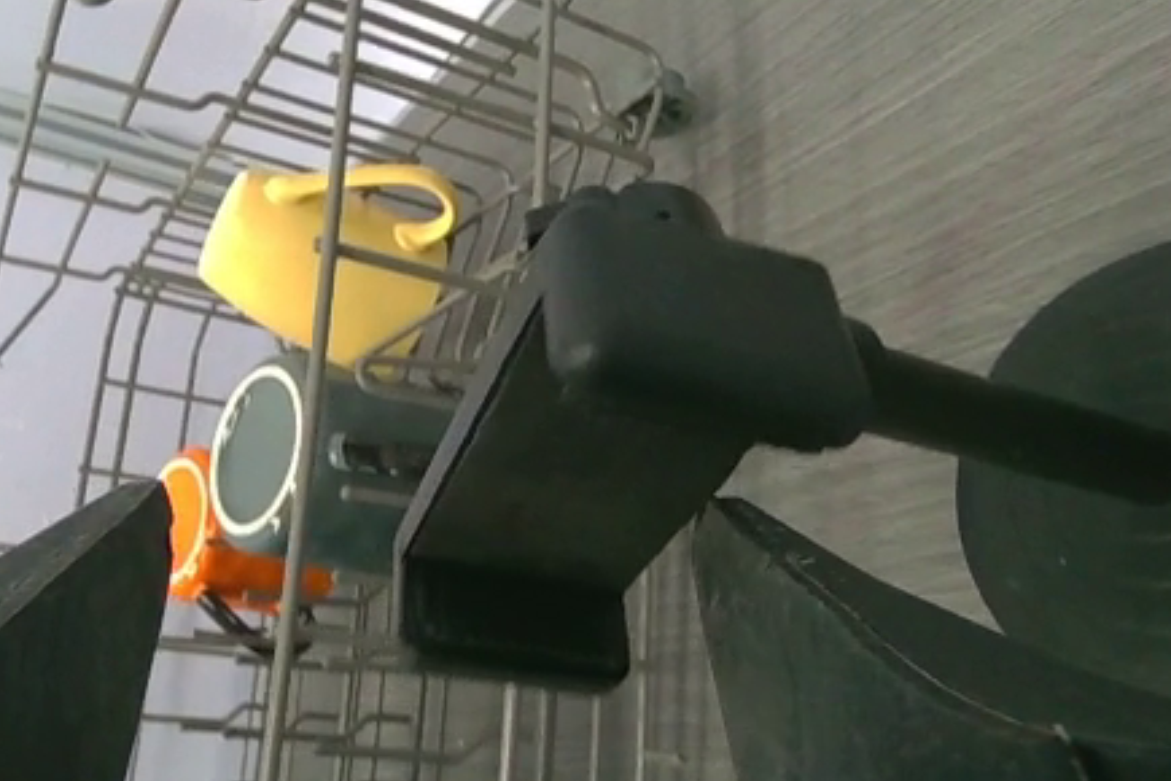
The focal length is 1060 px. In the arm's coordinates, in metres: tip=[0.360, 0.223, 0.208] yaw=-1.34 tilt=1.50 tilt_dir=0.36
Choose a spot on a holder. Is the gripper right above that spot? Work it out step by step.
Holder: pixel (617, 389)
Spot straight below the gripper: (455, 533)
Offset right in the image ≈ 0.049 m
Offset up in the image ≈ -0.005 m (measured parallel to the ground, though from here the point appears above the landing spot)
Image right, in the arm's axes = (cos(yaw), sin(yaw)) = (cos(-1.34), sin(-1.34)) = (0.229, -0.973)
Image up, in the arm's axes = (-sin(yaw), cos(yaw)) = (0.973, 0.229)
Move = offset right × image right + offset up × image up = 0.049 × (0.229, -0.973) + (-0.005) × (0.973, 0.229) = (0.006, -0.049) m
Target = tip + move = (0.360, 0.223) + (0.006, -0.049) = (0.366, 0.174) m
Length of the move = √(0.006² + (-0.049)²) = 0.049 m
Lined up (within 0.02 m)? 0.049 ≥ 0.02, so no
